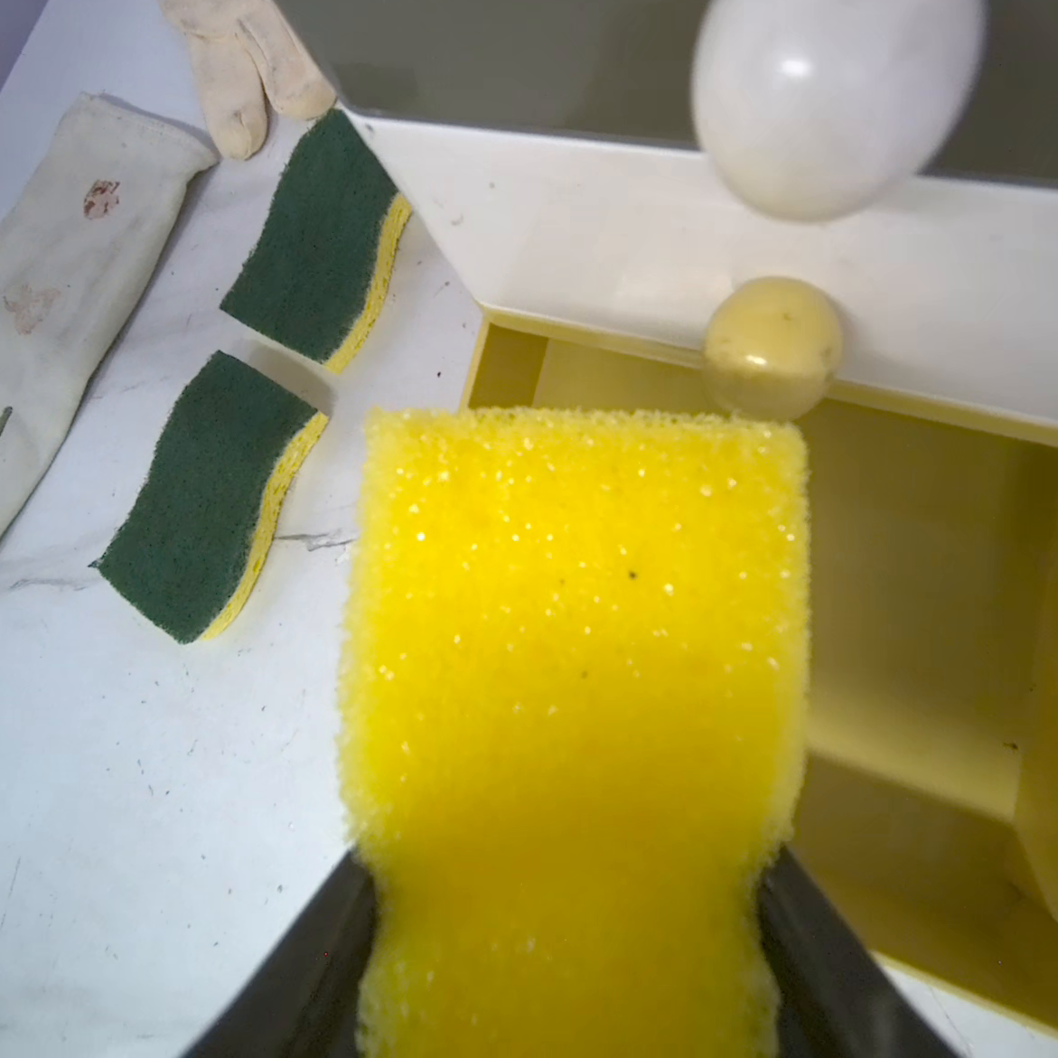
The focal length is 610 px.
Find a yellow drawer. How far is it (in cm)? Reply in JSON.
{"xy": [988, 544], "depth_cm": 20.4}
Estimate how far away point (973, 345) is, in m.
0.123
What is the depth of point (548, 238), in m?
0.141
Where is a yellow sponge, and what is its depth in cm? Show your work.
Location: (579, 645)
Opposite edges: (342, 733), (802, 733)
Apparent size = 802 − 342 = 460 px
Physical size ≈ 6.5 cm
Distance = focal length × physical size / apparent size = 610 × 6.5 / 460 = 8.6 cm
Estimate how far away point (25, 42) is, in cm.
43.8
